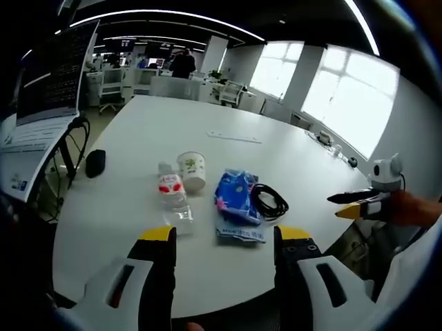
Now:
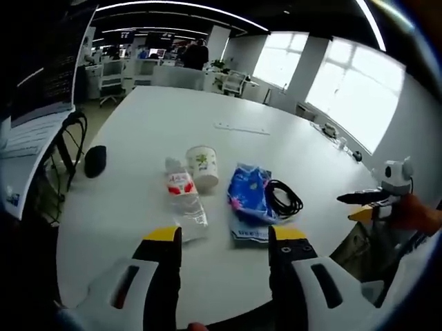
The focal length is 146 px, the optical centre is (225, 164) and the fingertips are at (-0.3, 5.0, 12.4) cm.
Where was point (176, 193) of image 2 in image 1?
[166, 191]
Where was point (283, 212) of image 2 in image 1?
[269, 214]
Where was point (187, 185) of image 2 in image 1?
[176, 185]
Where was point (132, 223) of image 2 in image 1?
[127, 218]
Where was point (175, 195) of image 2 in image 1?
[165, 193]
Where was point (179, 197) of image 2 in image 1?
[169, 196]
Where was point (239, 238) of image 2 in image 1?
[223, 235]
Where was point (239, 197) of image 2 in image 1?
[224, 198]
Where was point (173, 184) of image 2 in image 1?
[163, 184]
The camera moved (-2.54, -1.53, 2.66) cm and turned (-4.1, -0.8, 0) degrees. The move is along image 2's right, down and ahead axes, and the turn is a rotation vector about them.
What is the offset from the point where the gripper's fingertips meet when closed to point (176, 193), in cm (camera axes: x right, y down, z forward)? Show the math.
In image 1: (166, 191)
Lens distortion: too large to triangulate
Estimated depth ≈ 22.8 cm
Right of the camera ≈ -8.0 cm
Down from the camera ≈ 4.8 cm
From the fingertips = (right, down, depth) − fingertips = (-8.0, 4.8, 22.8) − (-0.3, 5.0, 12.4) = (-7.7, -0.2, 10.4) cm
Between the fingers? no
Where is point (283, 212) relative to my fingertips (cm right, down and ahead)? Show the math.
In image 1: (269, 214)
Lens distortion: too large to triangulate
Estimated depth ≈ 30.6 cm
Right of the camera ≈ 13.5 cm
Down from the camera ≈ 11.0 cm
From the fingertips = (right, down, depth) − fingertips = (13.5, 11.0, 30.6) − (-0.3, 5.0, 12.4) = (13.8, 6.0, 18.2) cm
Between the fingers? no
